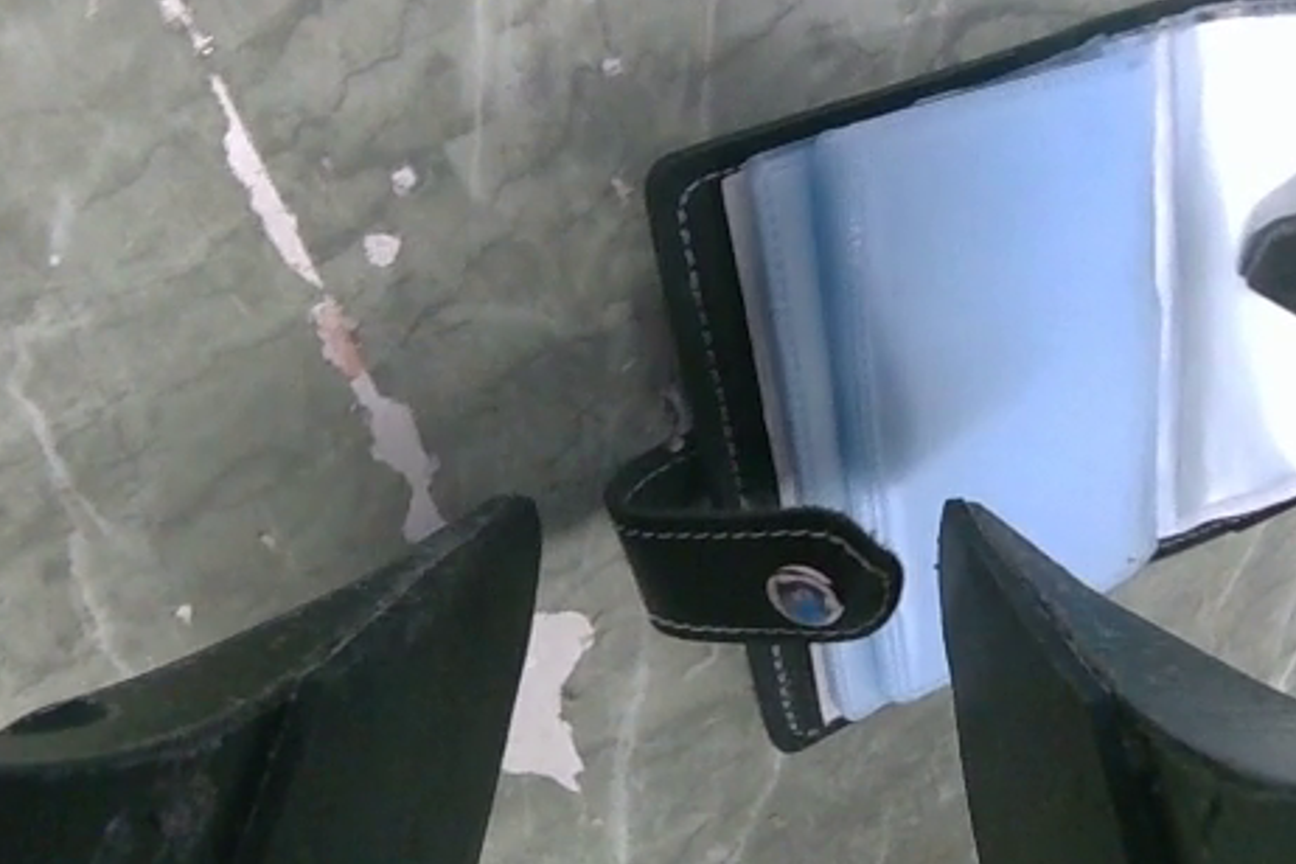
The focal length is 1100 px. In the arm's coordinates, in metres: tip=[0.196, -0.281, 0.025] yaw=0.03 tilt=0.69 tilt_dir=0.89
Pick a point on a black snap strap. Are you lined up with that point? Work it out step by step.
Black snap strap: pixel (758, 570)
Where the gripper would land if lowered straight down: (756, 504)
Offset right in the image ≈ -0.012 m
Offset up in the image ≈ 0.006 m (as if seen from straight overhead; perspective puts the point's pixel below the landing spot)
Image right, in the arm's axes = (cos(yaw), sin(yaw)) = (cos(0.03), sin(0.03)) = (1.000, 0.030)
Image up, in the arm's axes = (-sin(yaw), cos(yaw)) = (-0.030, 1.000)
Move = offset right * image right + offset up * image up = -0.012 * (1.000, 0.030) + 0.006 * (-0.030, 1.000) = (-0.012, 0.006) m
New position = tip + move = (0.196, -0.281) + (-0.012, 0.006) = (0.184, -0.275) m
Length of the move = sqrt((-0.012)^2 + 0.006^2) = 0.013 m
Lined up (within 0.02 m)? 0.013 < 0.02, so yes
